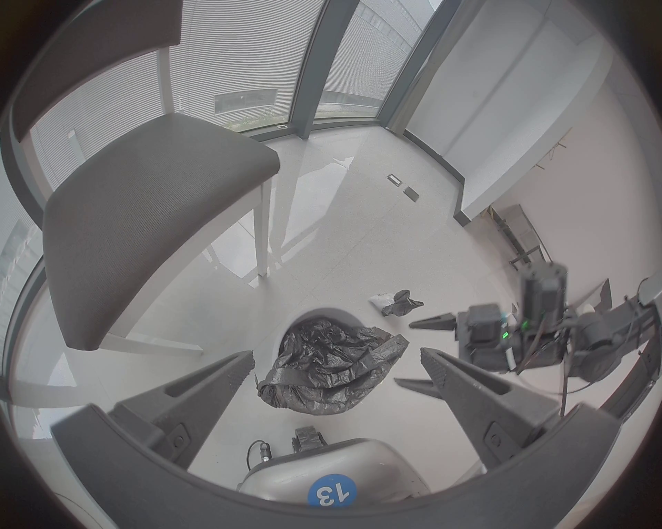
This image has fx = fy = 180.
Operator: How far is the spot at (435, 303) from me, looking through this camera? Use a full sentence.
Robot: From where the picture was taken, the spot at (435, 303) is about 81.7 cm away.
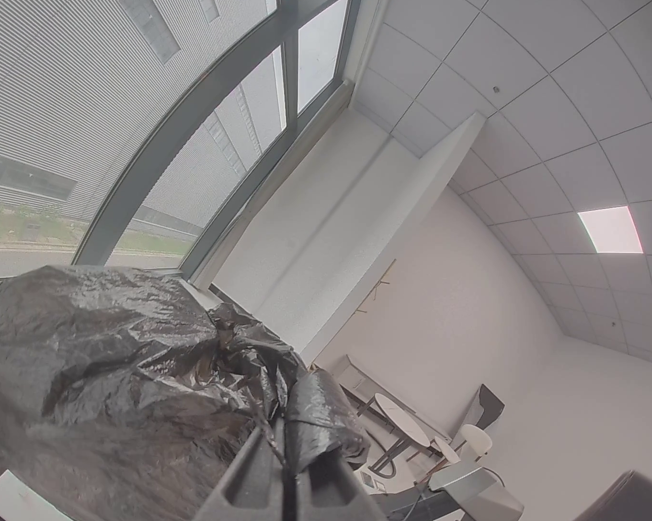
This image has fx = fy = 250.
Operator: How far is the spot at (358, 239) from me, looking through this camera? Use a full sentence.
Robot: From where the picture was taken, the spot at (358, 239) is about 294.5 cm away.
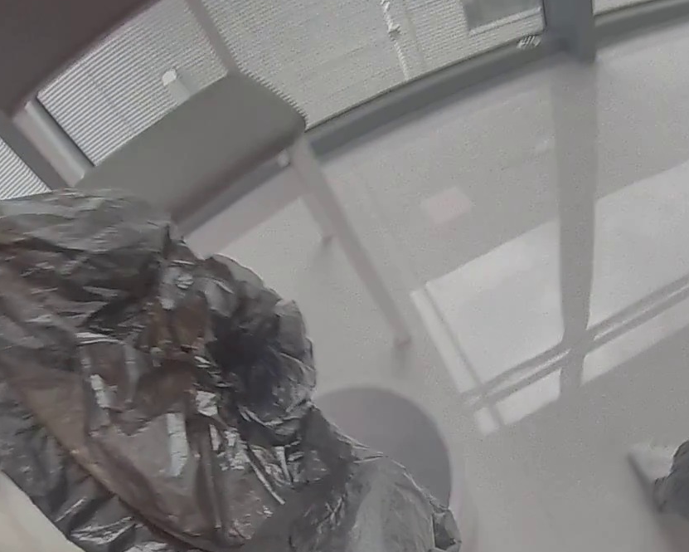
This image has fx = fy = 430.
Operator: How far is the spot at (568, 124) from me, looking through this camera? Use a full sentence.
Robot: From where the picture was taken, the spot at (568, 124) is about 97.1 cm away.
